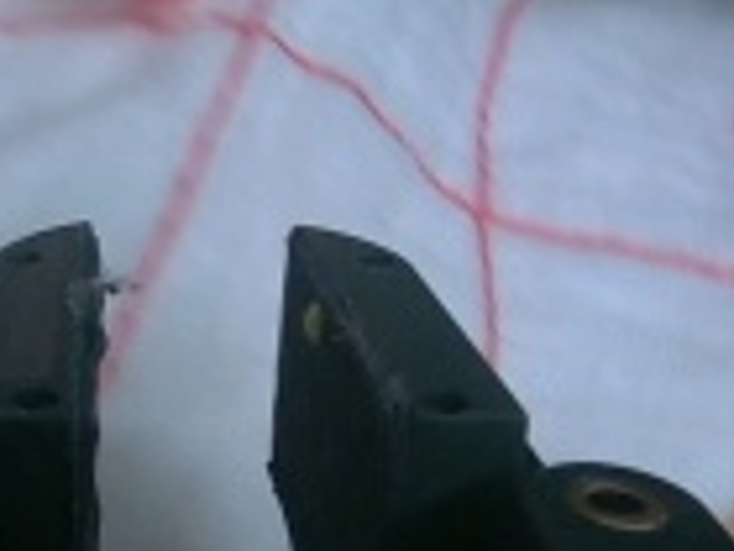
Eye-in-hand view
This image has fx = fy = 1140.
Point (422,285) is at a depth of 0.095m.
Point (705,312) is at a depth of 0.188m.
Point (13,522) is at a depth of 0.073m.
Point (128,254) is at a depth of 0.145m.
